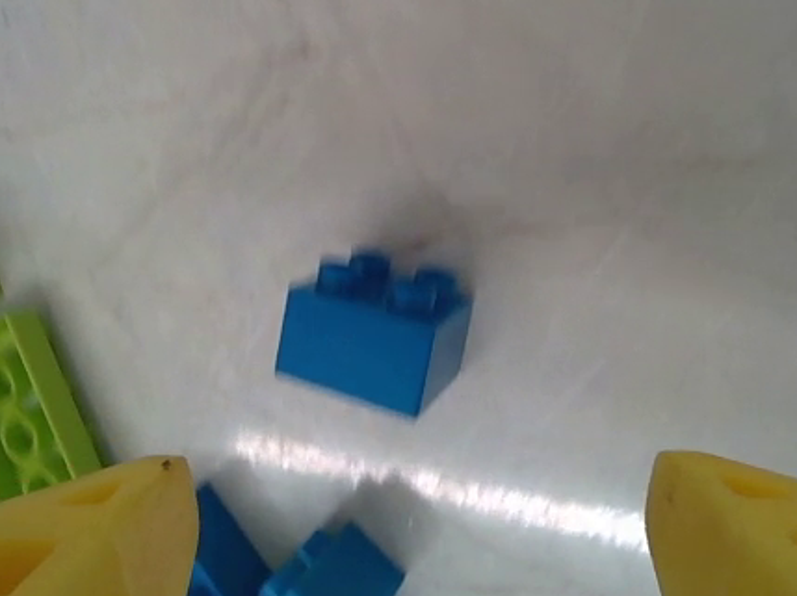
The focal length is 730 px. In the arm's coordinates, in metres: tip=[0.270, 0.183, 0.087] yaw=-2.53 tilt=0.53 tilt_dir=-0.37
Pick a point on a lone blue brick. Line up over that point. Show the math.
Lone blue brick: pixel (374, 329)
Where the gripper would land: (520, 364)
Offset right in the image: about -0.023 m
Offset up in the image: about 0.012 m
Image right, in the arm's axes = (cos(yaw), sin(yaw)) = (cos(-2.53), sin(-2.53)) = (-0.819, -0.574)
Image up, in the arm's axes = (-sin(yaw), cos(yaw)) = (0.574, -0.819)
Move = offset right * image right + offset up * image up = -0.023 * (-0.819, -0.574) + 0.012 * (0.574, -0.819) = (0.026, 0.003) m
New position = tip + move = (0.270, 0.183) + (0.026, 0.003) = (0.296, 0.186) m
Length of the move = sqrt(0.026^2 + 0.003^2) = 0.026 m
Lined up already (within 0.02 m)? 0.026 >= 0.02, so no
